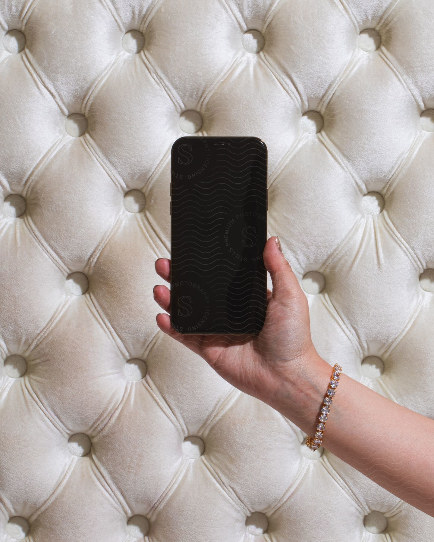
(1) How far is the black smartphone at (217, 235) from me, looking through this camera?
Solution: approximately 442 mm
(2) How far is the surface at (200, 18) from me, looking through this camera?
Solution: approximately 484 mm
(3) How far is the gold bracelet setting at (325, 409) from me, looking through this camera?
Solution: approximately 438 mm
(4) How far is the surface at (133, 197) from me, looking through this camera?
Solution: approximately 509 mm
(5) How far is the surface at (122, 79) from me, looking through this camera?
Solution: approximately 492 mm
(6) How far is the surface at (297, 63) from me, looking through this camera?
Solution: approximately 487 mm
